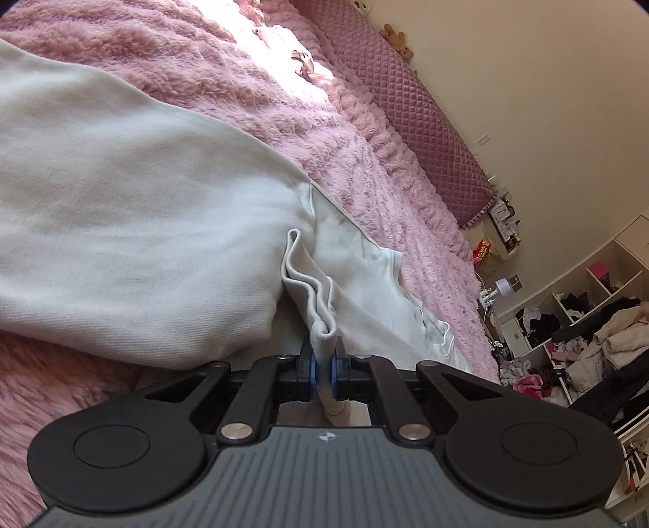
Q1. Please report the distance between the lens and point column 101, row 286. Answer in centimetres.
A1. Point column 101, row 286 sits about 8.5 centimetres away.

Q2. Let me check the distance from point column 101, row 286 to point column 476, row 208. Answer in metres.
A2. Somewhere around 2.133 metres.

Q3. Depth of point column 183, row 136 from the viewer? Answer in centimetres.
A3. That's 16.9 centimetres.

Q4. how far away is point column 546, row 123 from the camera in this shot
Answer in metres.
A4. That's 1.674 metres.

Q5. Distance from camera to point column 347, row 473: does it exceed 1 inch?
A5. yes

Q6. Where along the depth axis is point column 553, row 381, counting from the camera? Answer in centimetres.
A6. Depth: 176.3 centimetres.

